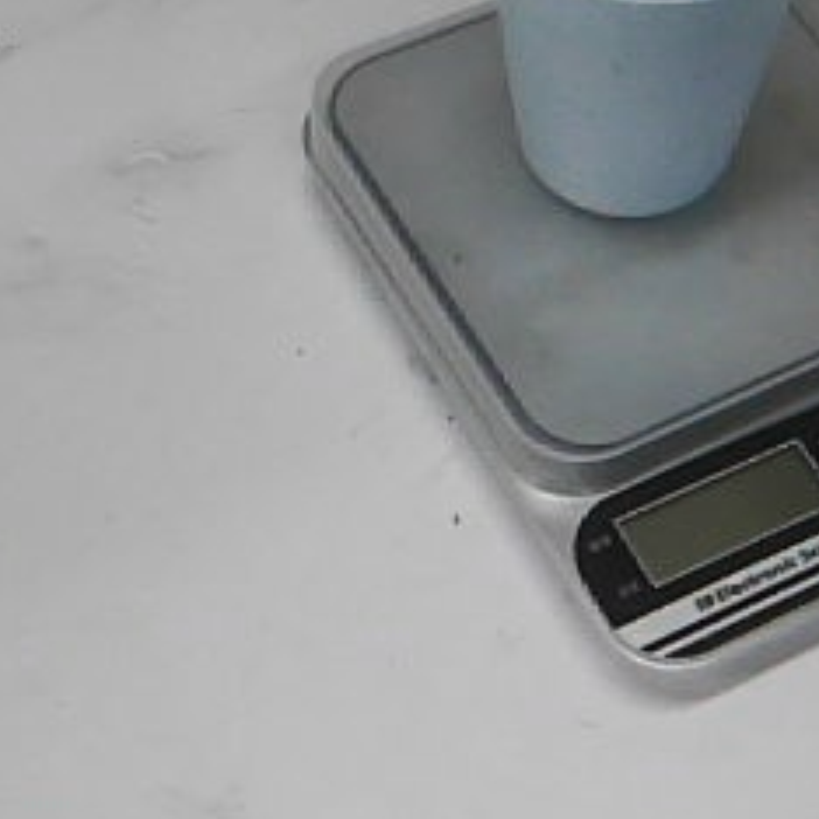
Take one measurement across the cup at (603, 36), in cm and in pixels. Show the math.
Actual span ≈ 6.4 cm
Endpoints: (502, 36), (778, 36)
Span in the image = 778 - 502 = 276 px
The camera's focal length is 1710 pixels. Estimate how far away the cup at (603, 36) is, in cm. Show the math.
Distance from the camera = focal length · actual span / span in the image = 1710 · 6.4 / 276 = 39.7 cm
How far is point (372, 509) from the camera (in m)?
0.442
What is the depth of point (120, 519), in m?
0.437
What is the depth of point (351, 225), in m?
0.467
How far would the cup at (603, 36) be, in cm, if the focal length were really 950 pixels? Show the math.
Distance from the camera = focal length · actual span / span in the image = 950 · 6.4 / 276 = 22.0 cm
